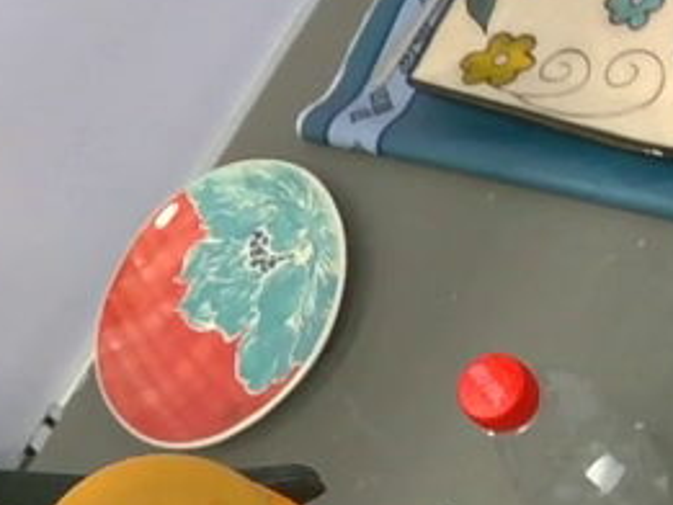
The z-distance from the camera to the surface at <76, 287> is 830 millimetres.
As far as I can tell, the surface at <153, 310> is 748 millimetres from the camera.
The camera is separated from the surface at <194, 220> by 763 millimetres.
The camera depth at the surface at <94, 199> is 817 millimetres.
